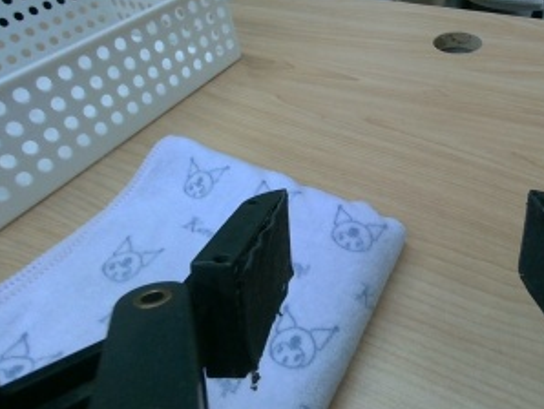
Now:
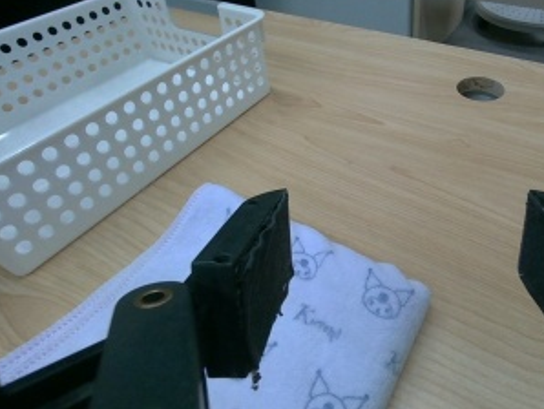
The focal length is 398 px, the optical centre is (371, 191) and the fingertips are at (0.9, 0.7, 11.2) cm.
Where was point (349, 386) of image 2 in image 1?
[318, 318]
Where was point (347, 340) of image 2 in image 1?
[315, 275]
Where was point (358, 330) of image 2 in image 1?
[327, 264]
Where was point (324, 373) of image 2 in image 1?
[291, 308]
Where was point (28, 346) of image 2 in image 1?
out of view
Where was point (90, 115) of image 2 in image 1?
[40, 67]
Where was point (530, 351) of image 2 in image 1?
[510, 282]
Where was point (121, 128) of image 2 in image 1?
[77, 85]
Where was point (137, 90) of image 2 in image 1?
[92, 43]
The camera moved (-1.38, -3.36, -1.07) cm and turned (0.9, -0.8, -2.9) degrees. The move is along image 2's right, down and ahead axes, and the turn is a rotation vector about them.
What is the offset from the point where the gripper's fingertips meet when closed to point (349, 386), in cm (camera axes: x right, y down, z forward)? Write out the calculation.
Same point in image 1: (318, 318)
Lens distortion: small
Without the rotation = (318, 318) rotated by (-0.9, 0.8, 2.9) degrees = (317, 322)
Shift in y = 322 - 386 = -64 px
Pixels from centre = 322 - 191 = 131 px
Depth = (focal length · move down - pixels from centre · move ahead) / shift = (398 · (-3.36) - 131 · (-1.07)) / (-64) = (-1337.28 - (-140.17)) / (-64) = -1197.11 / (-64) = 18.7 cm
Right of the camera = (x - centre x) · depth / focal length = (349 - 371) · 18.7 / 398 = -1.0 cm
Down from the camera = (y - centre y) · depth / focal length = (386 - 191) · 18.7 / 398 = 9.2 cm
From the fingertips = (right, down, depth) - fingertips = (-1.0, 9.2, 18.7) - (0.9, 0.7, 11.2) = (-1.9, 8.5, 7.5) cm
Is that point where the fingertips would close? no
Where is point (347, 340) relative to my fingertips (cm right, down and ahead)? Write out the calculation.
Same point in image 1: (315, 275)
Lens distortion: small
Without the rotation = (315, 275) rotated by (-0.9, 0.8, 2.9) degrees = (316, 279)
Shift in y = 279 - 340 = -61 px
Pixels from centre = 279 - 191 = 88 px
Depth = (focal length · move down - pixels from centre · move ahead) / shift = (398 · (-3.36) - 88 · (-1.07)) / (-61) = (-1337.28 - (-94.16)) / (-61) = -1243.12 / (-61) = 20.4 cm
Right of the camera = (x - centre x) · depth / focal length = (347 - 371) · 20.4 / 398 = -1.2 cm
Down from the camera = (y - centre y) · depth / focal length = (340 - 191) · 20.4 / 398 = 7.6 cm
From the fingertips = (right, down, depth) - fingertips = (-1.2, 7.6, 20.4) - (0.9, 0.7, 11.2) = (-2.1, 6.9, 9.2) cm
Is that point where the fingertips would close? no
